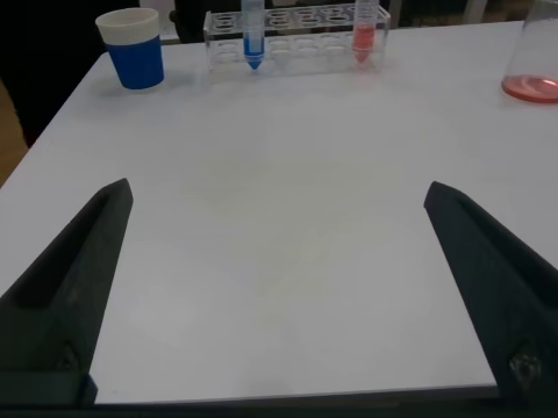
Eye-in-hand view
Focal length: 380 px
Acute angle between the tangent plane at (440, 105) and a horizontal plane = 0°
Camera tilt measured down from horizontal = 43°
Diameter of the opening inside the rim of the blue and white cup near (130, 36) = 0.063 m
